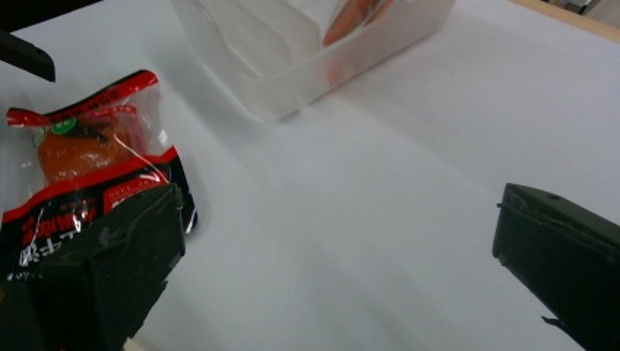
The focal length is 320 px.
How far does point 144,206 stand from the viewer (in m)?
0.073

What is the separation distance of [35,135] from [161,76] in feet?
0.345

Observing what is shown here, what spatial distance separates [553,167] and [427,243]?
10.6 centimetres

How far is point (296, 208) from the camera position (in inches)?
8.05

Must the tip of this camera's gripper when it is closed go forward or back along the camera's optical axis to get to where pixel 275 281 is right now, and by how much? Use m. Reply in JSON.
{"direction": "forward", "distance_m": 0.067}

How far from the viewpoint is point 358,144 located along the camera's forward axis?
9.04 inches

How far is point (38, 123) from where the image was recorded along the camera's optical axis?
234mm

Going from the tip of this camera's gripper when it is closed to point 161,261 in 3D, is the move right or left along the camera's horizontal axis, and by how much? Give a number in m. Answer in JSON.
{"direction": "left", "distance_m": 0.044}

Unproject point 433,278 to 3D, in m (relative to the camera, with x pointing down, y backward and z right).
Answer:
(0.057, -0.174, 0.068)

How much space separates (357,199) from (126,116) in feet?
0.588

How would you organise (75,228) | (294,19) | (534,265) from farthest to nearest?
1. (294,19)
2. (75,228)
3. (534,265)

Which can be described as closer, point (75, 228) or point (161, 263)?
point (161, 263)

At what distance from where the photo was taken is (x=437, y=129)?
233 millimetres

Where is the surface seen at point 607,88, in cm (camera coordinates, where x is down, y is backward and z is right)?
(-6.7, -24.5, 23.2)

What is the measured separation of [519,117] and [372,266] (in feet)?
0.534

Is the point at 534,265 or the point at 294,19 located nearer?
the point at 534,265

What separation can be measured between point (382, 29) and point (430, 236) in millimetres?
153

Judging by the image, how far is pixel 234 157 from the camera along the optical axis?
0.756 feet

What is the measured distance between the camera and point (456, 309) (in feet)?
0.541

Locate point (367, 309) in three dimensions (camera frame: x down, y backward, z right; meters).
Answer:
(0.071, -0.168, 0.031)

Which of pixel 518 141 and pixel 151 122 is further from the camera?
pixel 151 122

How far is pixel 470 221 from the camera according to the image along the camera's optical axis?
0.631 ft

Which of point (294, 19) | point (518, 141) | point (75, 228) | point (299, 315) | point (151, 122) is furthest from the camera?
point (294, 19)

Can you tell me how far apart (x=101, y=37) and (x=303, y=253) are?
1.040ft

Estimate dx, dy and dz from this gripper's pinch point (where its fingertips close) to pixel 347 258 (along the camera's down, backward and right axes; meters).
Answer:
(0.042, -0.072, 0.013)

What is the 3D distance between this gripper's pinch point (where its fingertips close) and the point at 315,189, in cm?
9.9

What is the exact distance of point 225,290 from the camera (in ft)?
0.588
